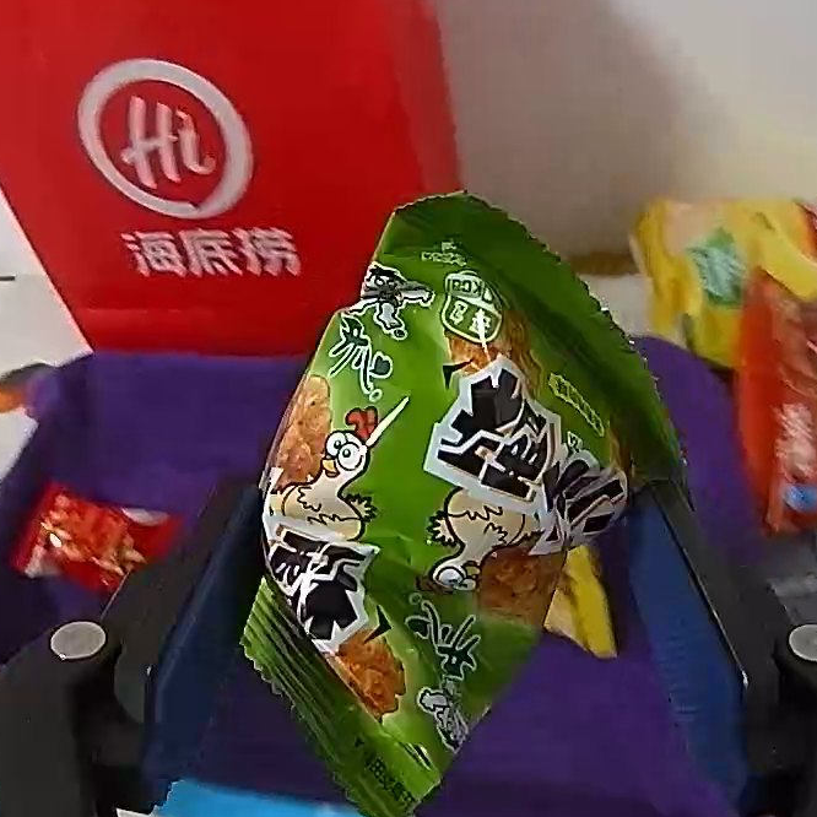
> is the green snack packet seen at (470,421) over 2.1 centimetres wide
yes
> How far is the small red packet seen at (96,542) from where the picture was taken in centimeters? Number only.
31.0
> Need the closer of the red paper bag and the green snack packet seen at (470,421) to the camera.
green snack packet
